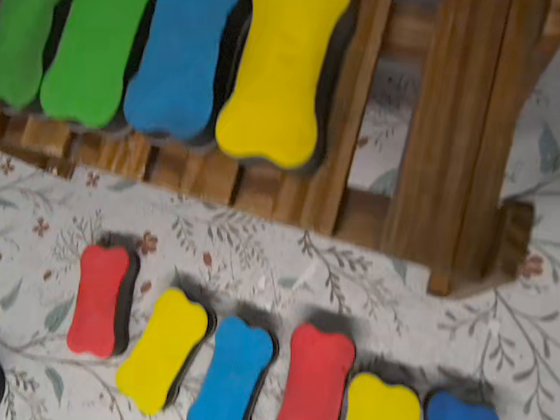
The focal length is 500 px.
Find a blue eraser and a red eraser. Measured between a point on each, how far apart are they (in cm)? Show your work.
Blue eraser: at (220, 416), depth ≈ 30.4 cm
Red eraser: at (320, 363), depth ≈ 29.4 cm
Gap across the image ≈ 6.8 cm
Depth gap = 30.4 − 29.4 = 1.0 cm
Distance = √(gap across the image² + depth gap²) = √(6.8² + 1.0²) = 6.9 cm
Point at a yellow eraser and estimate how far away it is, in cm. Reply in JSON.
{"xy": [145, 379], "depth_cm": 32.3}
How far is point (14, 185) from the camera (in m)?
0.414
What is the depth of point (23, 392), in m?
0.367
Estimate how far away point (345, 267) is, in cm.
32.3
